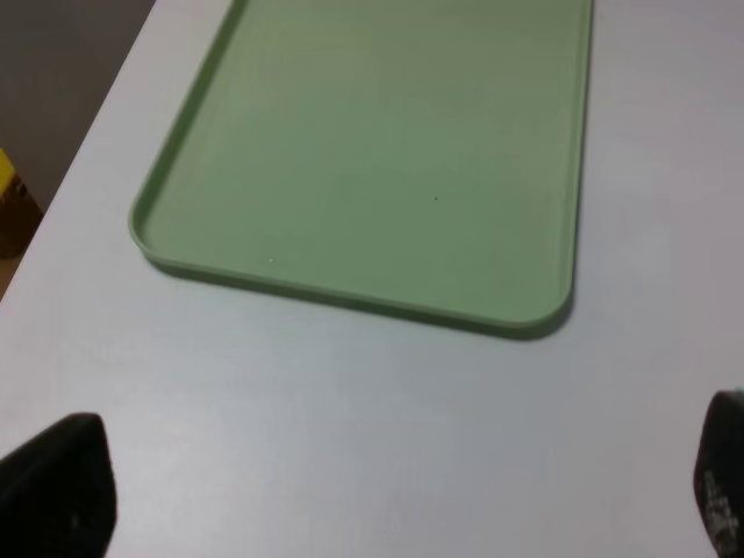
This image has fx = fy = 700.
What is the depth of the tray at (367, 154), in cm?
43.4
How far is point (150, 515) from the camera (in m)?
0.11
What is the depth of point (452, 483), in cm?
33.5
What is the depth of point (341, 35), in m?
0.51
